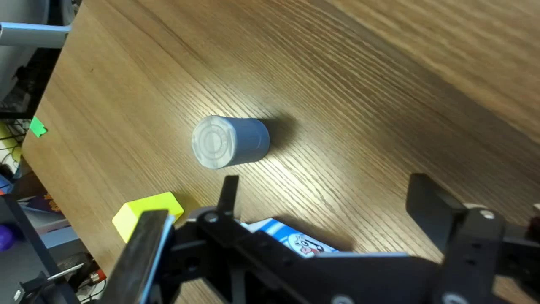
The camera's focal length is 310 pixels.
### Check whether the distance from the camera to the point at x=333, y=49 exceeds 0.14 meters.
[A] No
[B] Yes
B

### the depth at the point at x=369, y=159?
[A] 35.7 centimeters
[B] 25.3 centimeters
B

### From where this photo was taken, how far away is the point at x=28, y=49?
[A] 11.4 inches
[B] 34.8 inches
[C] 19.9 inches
B

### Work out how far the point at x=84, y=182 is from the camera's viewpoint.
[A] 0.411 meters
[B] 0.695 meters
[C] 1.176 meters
A

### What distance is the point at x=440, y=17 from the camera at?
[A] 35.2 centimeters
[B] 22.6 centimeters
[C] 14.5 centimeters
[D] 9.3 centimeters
B

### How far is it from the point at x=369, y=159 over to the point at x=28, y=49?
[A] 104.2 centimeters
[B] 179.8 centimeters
A

